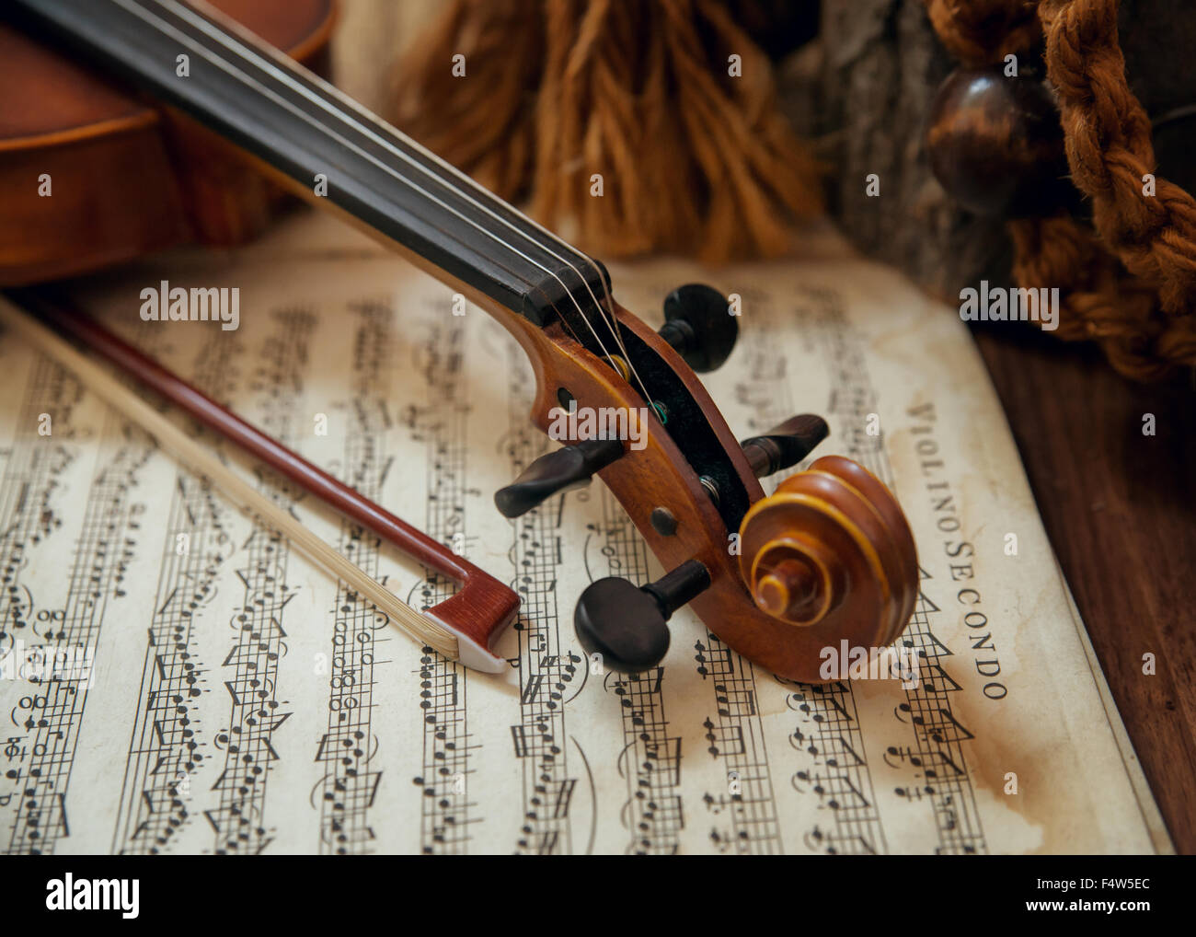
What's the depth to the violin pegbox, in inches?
13.7 in

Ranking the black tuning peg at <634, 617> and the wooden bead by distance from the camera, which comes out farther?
The wooden bead

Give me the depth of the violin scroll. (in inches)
12.6 in

